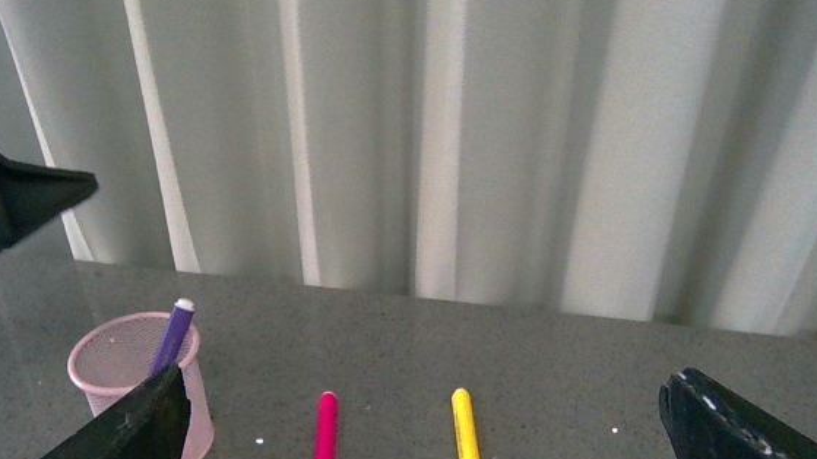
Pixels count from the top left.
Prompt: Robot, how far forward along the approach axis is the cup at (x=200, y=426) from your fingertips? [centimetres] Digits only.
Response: 24

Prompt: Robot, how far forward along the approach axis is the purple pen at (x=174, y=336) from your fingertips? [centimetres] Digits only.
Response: 24

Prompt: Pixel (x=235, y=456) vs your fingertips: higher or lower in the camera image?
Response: lower

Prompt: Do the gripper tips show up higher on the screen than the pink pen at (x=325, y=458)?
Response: yes

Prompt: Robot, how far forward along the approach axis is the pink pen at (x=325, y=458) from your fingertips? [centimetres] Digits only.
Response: 23

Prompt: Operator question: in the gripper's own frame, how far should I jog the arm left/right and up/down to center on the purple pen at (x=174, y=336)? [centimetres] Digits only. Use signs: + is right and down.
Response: -14, 18

